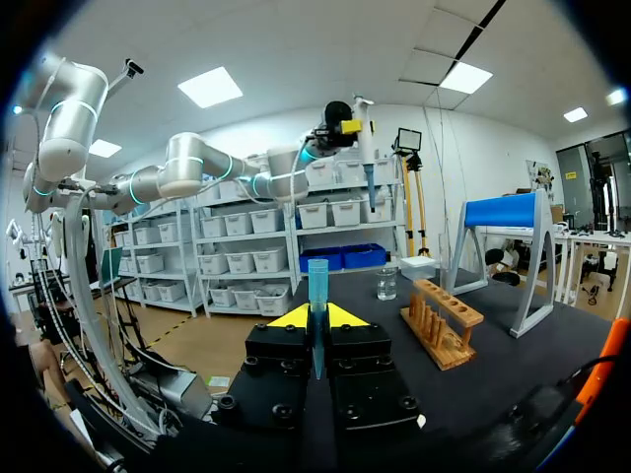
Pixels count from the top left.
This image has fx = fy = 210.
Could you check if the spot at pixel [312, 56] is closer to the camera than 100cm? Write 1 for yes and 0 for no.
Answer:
0
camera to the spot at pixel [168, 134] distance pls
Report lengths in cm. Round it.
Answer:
The depth is 239cm.
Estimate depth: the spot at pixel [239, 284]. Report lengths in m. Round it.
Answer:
Close to 2.42m.
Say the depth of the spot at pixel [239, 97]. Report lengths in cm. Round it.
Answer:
205cm, roughly.
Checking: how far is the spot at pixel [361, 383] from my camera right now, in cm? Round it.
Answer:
6cm.
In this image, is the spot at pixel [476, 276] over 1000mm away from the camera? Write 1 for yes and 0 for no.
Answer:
0
